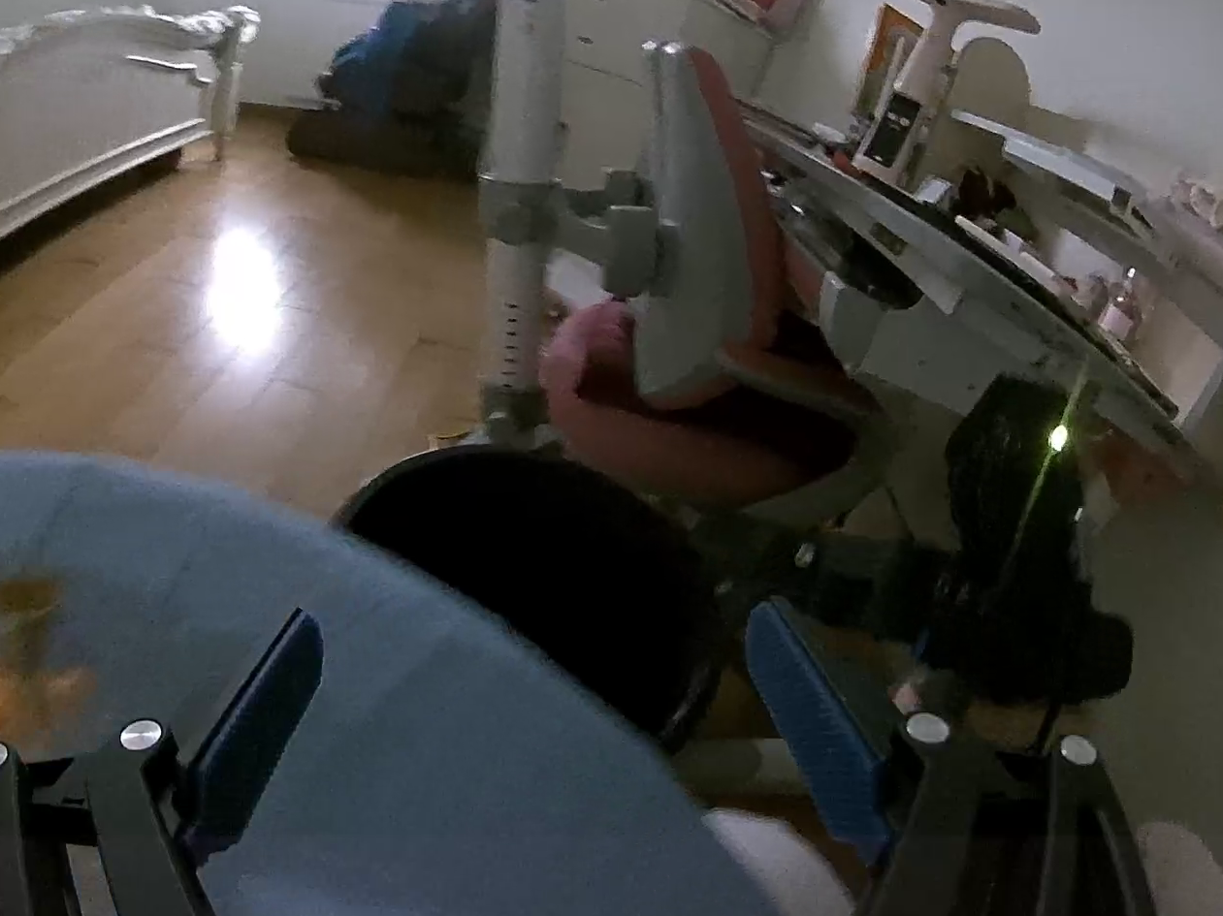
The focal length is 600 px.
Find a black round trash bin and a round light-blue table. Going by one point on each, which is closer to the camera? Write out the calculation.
Black round trash bin: pixel (548, 569), depth ≈ 51.1 cm
Round light-blue table: pixel (373, 753), depth ≈ 16.8 cm
Compare the depths: 16.8 < 51.1
Answer: round light-blue table
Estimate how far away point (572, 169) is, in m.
2.160
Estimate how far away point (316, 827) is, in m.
0.145
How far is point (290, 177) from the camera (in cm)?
210.4
